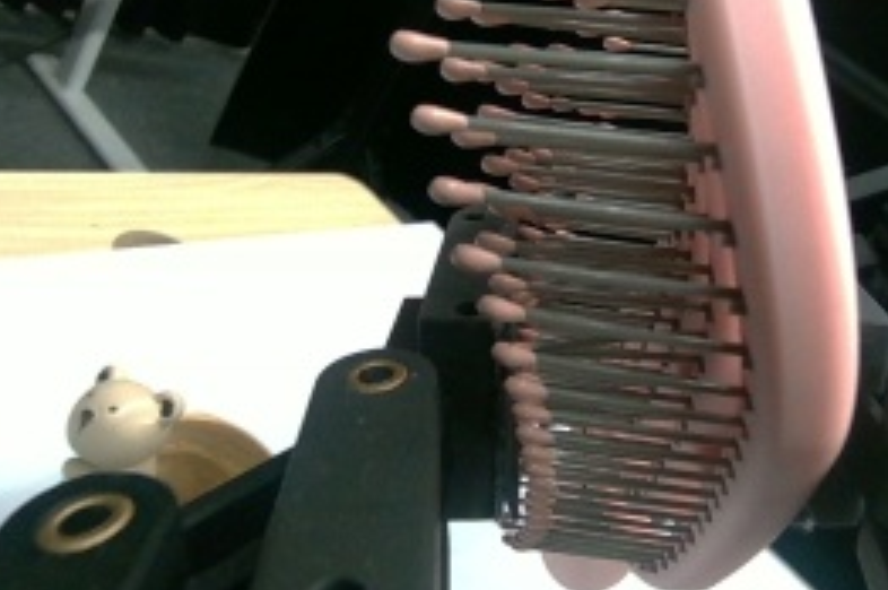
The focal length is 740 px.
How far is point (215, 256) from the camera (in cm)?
44.8
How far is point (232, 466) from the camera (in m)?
0.254
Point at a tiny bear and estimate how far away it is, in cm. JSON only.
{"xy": [120, 422], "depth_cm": 20.9}
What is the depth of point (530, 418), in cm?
8.1
